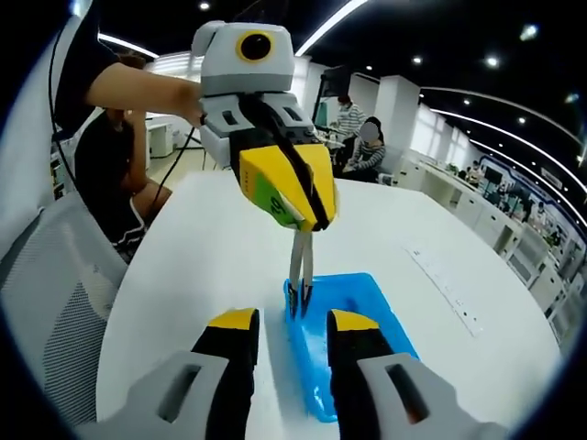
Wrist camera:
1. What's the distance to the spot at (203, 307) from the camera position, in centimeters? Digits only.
21.5
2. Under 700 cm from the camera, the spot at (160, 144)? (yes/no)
Yes
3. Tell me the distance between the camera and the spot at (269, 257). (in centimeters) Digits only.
32.3
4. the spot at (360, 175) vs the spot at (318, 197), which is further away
spot at (360, 175)
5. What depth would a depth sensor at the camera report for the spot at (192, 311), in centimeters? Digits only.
20.6
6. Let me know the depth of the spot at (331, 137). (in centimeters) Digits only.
220.5
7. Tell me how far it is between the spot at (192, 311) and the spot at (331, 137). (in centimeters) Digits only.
239.2
